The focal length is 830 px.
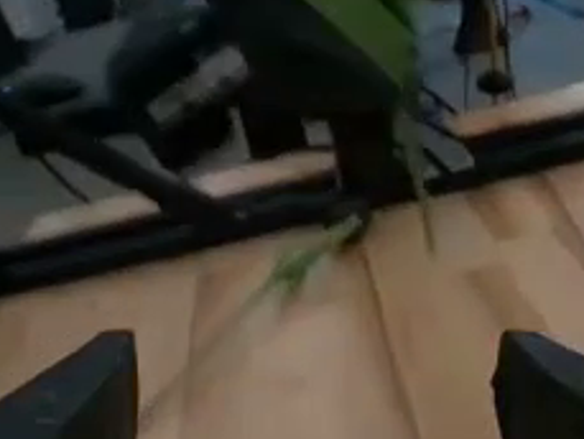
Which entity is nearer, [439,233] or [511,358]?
[511,358]

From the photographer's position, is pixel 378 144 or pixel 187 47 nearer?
pixel 187 47

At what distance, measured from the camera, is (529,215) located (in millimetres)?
634

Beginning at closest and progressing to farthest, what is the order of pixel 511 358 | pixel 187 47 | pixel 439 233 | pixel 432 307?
pixel 511 358, pixel 187 47, pixel 432 307, pixel 439 233

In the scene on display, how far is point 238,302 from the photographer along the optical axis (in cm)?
62.0

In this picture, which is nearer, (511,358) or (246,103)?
(511,358)

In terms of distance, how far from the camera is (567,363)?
0.313 feet

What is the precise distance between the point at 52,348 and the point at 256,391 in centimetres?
19.2

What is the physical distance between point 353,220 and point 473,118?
21.1cm

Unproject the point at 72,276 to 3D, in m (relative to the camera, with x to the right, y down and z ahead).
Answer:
(-0.194, 0.050, 0.720)

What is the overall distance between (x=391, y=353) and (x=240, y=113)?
0.696 feet

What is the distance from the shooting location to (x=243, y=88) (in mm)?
362

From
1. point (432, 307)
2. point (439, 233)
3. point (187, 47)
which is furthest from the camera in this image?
point (439, 233)

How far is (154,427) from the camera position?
0.504 metres

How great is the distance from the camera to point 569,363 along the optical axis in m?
0.095

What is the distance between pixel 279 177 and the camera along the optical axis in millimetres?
783

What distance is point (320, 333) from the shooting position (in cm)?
55.6

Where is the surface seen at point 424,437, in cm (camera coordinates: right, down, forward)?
(7.0, 11.6, 44.5)

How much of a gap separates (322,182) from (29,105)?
0.256m

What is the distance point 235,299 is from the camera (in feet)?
2.049

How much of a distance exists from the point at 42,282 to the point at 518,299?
40.8 centimetres

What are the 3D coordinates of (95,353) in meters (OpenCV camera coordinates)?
(-0.023, 0.016, 0.096)

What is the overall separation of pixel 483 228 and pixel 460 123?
188 mm
